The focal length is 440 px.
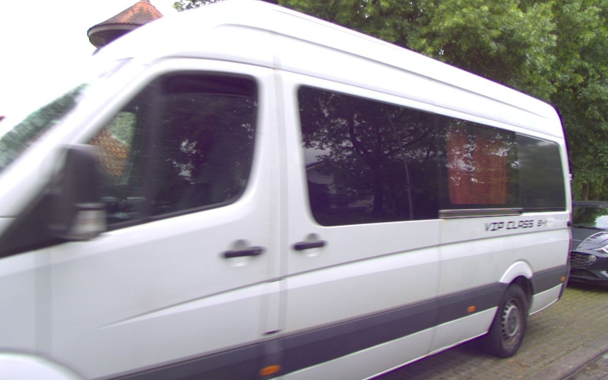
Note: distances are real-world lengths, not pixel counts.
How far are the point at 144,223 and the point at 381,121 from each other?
1.68 metres

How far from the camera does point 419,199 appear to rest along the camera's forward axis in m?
3.18

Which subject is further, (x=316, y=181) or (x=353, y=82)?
(x=353, y=82)

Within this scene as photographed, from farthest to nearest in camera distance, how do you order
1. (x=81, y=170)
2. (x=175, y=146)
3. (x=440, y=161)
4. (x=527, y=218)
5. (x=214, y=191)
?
(x=527, y=218) → (x=440, y=161) → (x=214, y=191) → (x=175, y=146) → (x=81, y=170)

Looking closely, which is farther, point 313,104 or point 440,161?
point 440,161

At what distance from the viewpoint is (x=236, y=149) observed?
2.20 m

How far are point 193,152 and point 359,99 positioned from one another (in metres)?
1.10

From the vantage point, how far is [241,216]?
85.0 inches

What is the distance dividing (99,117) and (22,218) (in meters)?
0.48

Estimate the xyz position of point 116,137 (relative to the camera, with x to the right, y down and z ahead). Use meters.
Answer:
(-0.77, -0.21, 1.79)

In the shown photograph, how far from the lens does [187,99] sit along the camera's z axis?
6.81ft

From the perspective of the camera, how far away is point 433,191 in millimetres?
3275

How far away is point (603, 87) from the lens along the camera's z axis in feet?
38.8

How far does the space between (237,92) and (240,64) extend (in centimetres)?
20

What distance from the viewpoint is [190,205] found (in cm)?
204

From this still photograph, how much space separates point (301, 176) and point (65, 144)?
1221mm

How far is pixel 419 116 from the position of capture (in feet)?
10.5

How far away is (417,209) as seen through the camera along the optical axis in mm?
3116

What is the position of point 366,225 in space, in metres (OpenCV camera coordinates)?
(0.39, 0.21, 2.79)

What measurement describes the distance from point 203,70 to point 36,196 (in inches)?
36.5

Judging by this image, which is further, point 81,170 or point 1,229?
point 81,170

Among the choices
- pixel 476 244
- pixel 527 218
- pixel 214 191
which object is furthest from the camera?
pixel 527 218

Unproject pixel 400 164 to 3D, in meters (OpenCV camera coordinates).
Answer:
(0.65, -0.17, 3.06)
